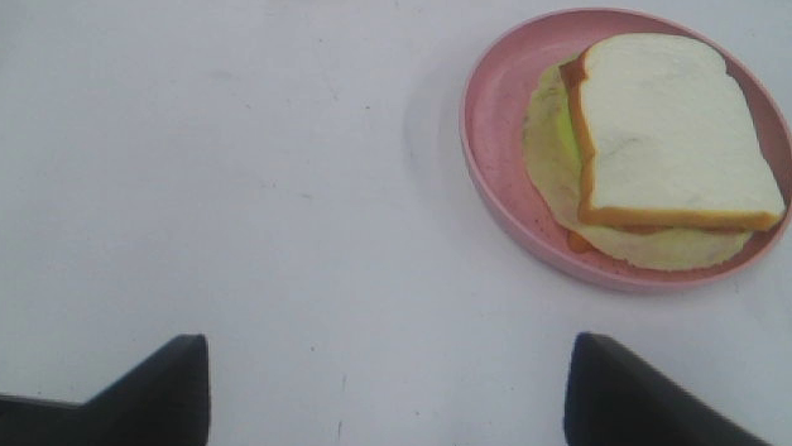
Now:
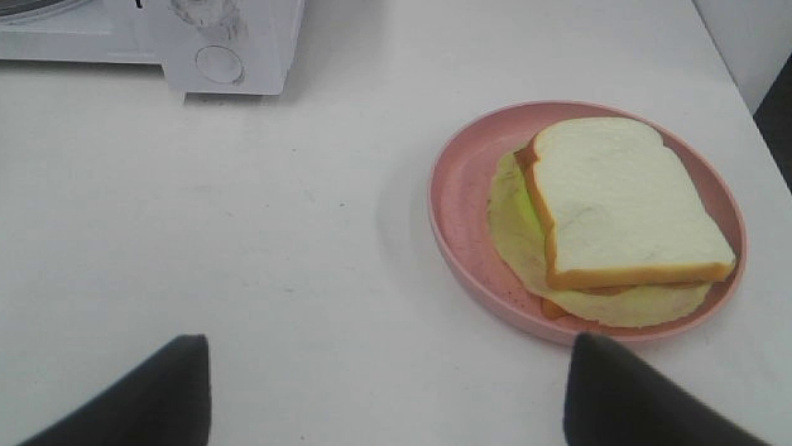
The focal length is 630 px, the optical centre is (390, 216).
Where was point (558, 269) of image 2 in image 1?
[593, 205]
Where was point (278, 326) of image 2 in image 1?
[293, 233]
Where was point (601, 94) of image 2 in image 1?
[664, 3]
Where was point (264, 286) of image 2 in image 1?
[280, 189]
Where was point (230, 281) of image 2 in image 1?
[245, 180]
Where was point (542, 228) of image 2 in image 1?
[581, 155]
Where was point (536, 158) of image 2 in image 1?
[584, 76]
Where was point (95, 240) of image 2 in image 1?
[106, 122]
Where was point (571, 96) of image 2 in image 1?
[630, 3]
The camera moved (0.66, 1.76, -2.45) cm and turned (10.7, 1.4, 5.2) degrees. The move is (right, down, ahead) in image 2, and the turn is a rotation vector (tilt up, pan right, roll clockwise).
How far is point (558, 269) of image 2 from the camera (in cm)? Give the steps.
Match in image 1: (593, 205)
Lens distortion: small
Without the rotation = (593, 205) rotated by (-10.7, -1.4, -5.2) degrees = (582, 305)
Parallax in y = 305 − 269 = 36 px
Pixels from centre = 305 − 216 = 89 px
Depth = (focal length × move down − pixels from centre × move ahead) ÷ parallax = (630 × 1.76 − 89 × (-2.45)) ÷ 36 = (1108.8 − (-218.05)) ÷ 36 = 1326.85 ÷ 36 = 36.9 cm
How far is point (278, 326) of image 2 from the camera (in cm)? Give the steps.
Match in image 1: (293, 233)
Lens distortion: small
Without the rotation = (293, 233) rotated by (-10.7, -1.4, -5.2) degrees = (282, 363)
Parallax in y = 363 − 326 = 37 px
Pixels from centre = 363 − 216 = 147 px
Depth = (focal length × move down − pixels from centre × move ahead) ÷ parallax = (630 × 1.76 − 147 × (-2.45)) ÷ 37 = (1108.8 − (-360.15)) ÷ 37 = 1468.95 ÷ 37 = 39.7 cm
